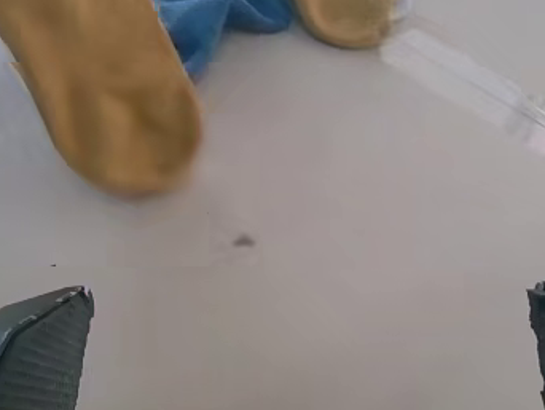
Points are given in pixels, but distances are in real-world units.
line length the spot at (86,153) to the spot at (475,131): 21.7 cm.
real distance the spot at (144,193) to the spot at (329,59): 16.9 cm.
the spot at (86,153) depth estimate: 24.0 cm.
